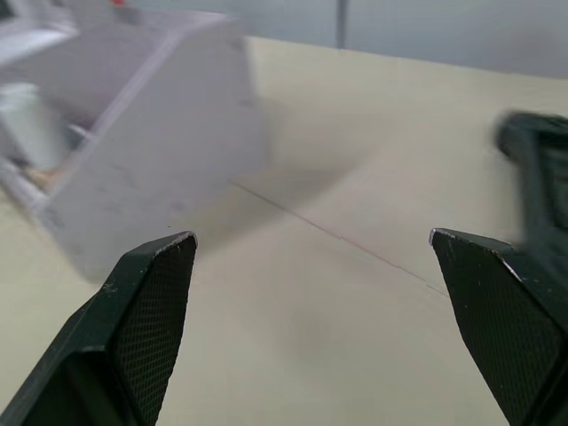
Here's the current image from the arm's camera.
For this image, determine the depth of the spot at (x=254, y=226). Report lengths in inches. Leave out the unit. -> 10.2
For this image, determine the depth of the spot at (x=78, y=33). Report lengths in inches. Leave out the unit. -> 11.4
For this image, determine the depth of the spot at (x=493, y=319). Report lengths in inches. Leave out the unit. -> 2.9
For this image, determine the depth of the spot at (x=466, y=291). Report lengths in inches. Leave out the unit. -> 3.3
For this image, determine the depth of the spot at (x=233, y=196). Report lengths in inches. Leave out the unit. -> 11.4
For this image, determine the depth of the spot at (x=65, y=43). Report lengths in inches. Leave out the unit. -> 11.2
